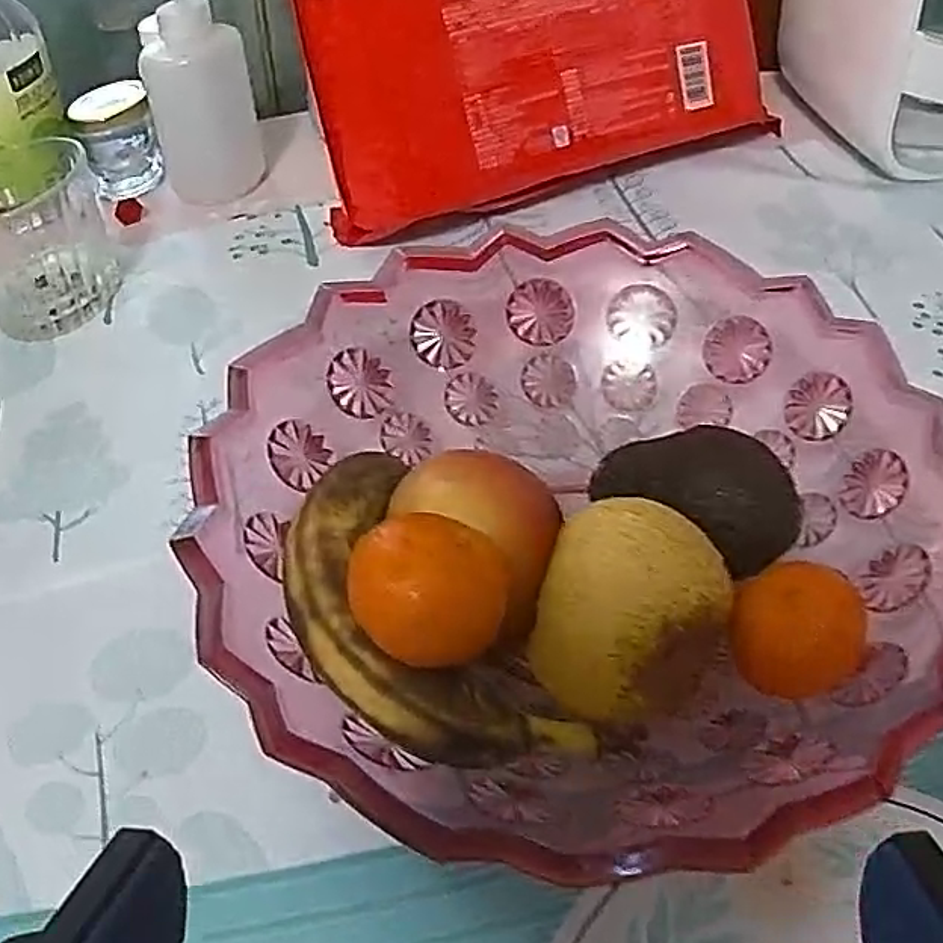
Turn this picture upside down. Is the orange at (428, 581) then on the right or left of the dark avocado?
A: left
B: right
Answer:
B
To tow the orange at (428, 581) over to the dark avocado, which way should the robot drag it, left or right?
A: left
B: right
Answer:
B
